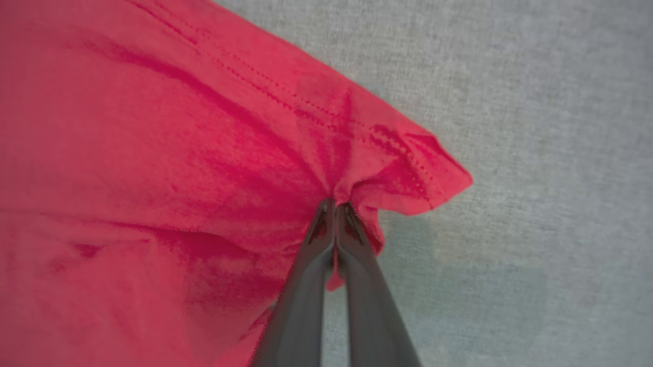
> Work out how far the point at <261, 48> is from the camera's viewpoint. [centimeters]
9.5 cm
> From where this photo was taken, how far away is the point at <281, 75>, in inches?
3.7 in
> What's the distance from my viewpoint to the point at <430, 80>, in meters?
0.093 m
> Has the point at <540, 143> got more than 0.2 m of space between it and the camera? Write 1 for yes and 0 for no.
0
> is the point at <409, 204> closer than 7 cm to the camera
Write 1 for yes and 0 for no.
0
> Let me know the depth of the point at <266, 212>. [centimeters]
10.5 cm
